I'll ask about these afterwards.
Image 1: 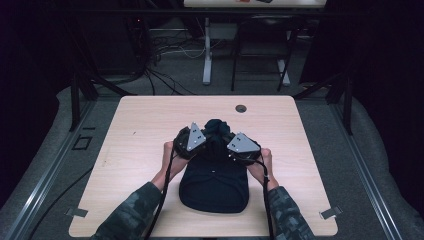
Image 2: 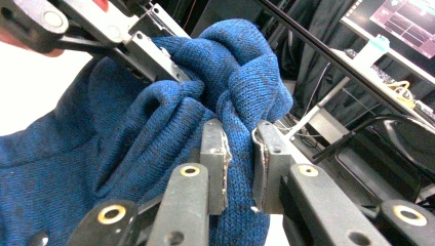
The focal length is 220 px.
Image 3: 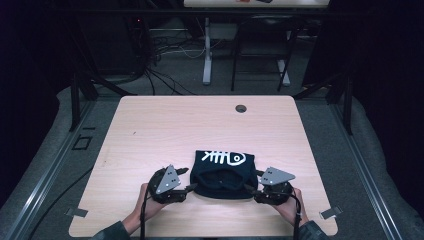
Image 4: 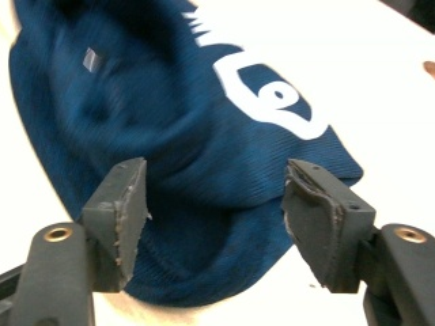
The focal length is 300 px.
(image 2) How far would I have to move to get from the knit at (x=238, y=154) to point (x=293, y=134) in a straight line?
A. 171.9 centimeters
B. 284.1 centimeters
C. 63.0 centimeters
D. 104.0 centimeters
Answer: A
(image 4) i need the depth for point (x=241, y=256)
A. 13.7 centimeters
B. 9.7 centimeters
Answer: A
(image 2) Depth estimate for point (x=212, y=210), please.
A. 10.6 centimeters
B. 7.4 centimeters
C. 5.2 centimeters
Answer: B
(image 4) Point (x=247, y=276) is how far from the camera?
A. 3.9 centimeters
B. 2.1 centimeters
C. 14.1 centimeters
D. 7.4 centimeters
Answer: C
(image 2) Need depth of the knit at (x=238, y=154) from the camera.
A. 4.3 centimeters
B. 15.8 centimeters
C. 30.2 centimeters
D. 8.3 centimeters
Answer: D
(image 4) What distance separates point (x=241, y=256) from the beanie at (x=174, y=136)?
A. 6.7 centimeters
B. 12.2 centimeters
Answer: A
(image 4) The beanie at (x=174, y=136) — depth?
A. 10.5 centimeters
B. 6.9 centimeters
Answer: A
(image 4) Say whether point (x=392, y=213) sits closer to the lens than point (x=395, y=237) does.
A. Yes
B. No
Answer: B
